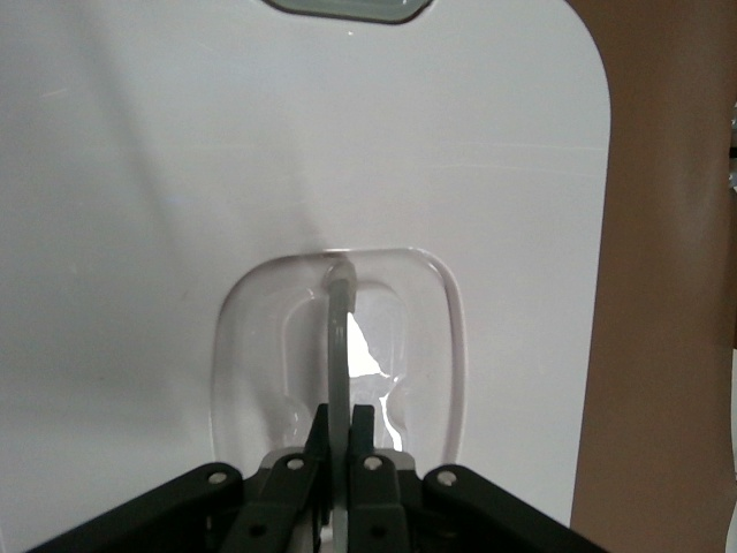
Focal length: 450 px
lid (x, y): [173, 172]
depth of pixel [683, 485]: 55.0 cm.
